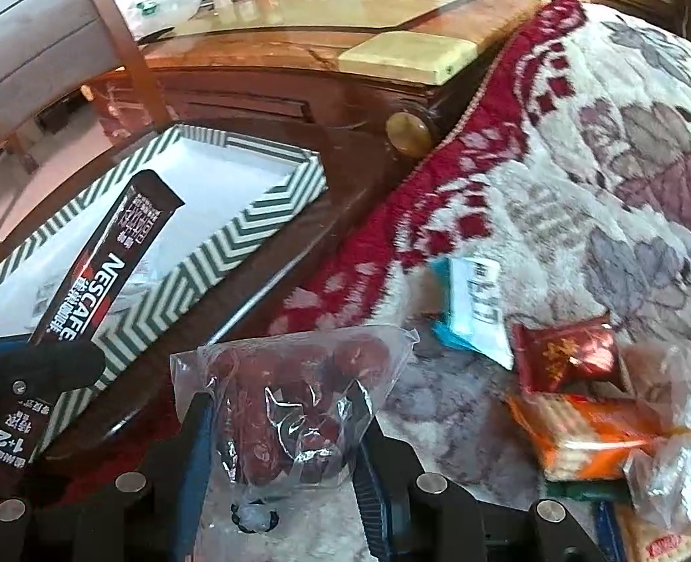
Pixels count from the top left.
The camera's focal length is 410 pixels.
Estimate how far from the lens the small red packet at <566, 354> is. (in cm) ~19.7 cm
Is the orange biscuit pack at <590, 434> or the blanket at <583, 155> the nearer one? The orange biscuit pack
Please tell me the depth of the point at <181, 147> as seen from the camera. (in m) ~0.438 m
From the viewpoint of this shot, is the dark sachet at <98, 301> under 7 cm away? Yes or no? No
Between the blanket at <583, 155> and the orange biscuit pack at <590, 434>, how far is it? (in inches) ~12.8 in
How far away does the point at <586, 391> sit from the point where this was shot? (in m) ~0.196 m
